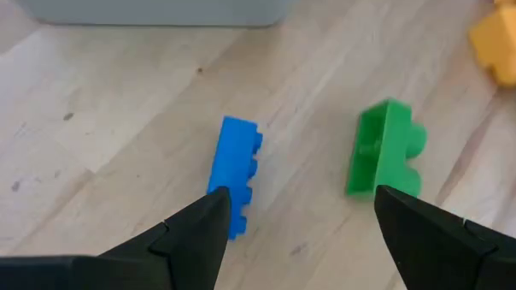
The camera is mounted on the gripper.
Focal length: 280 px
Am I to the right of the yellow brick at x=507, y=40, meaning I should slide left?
no
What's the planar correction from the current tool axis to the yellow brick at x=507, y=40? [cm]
right: 17.0 cm, up: 6.0 cm
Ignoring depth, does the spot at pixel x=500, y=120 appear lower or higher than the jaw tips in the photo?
higher
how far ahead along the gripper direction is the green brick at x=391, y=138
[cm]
6.5 cm
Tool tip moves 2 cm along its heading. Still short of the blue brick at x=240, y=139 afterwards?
yes
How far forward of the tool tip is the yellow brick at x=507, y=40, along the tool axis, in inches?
5.2 in
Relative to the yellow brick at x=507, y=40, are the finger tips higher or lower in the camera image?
lower
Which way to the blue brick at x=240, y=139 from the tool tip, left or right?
left
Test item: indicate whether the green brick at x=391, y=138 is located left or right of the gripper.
right
